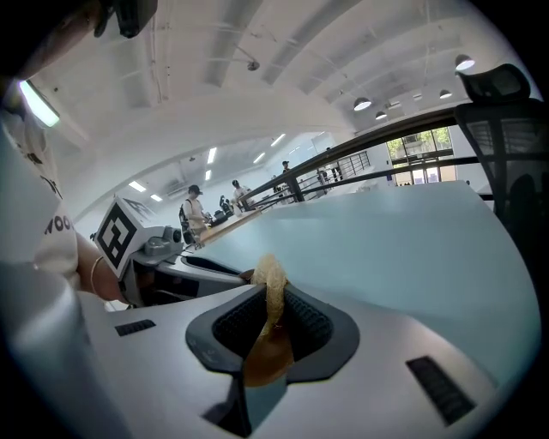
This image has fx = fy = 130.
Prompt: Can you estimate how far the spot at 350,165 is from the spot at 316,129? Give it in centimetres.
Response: ~249.8 centimetres

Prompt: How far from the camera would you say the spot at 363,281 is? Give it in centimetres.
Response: ~16.9 centimetres

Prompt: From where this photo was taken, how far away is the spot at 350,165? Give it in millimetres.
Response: ~5405 millimetres

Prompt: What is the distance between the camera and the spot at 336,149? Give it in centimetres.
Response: ~75.4 centimetres

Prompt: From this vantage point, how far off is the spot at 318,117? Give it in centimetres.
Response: ~410.0 centimetres

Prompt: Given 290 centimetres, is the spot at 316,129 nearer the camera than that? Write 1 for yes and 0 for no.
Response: 0

